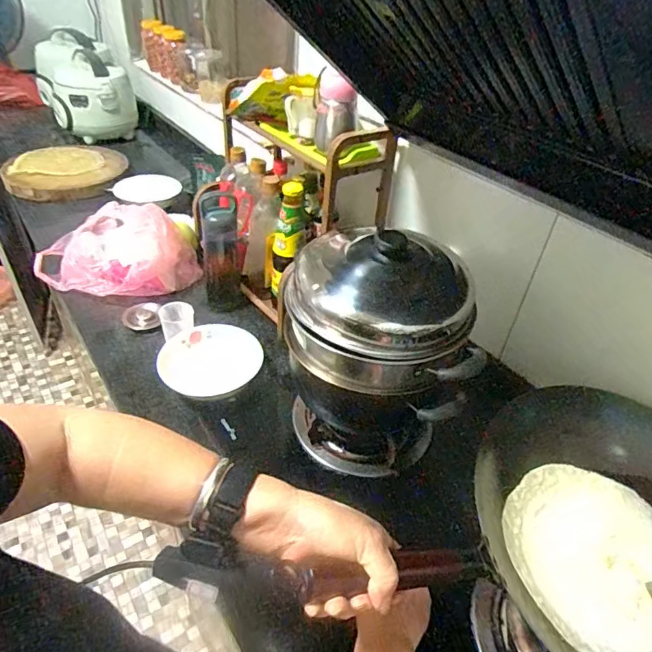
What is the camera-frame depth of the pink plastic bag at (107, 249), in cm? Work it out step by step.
Edges: (33, 268), (201, 268)
Physical size parallel to the image plane ≈ 35.9 cm
Size in pixels = 201 - 33 = 168 px
Focal length ≈ 490 px
Distance from the camera = focal length · physical size / size in pixels = 490 · 35.9 / 168 = 104.7 cm
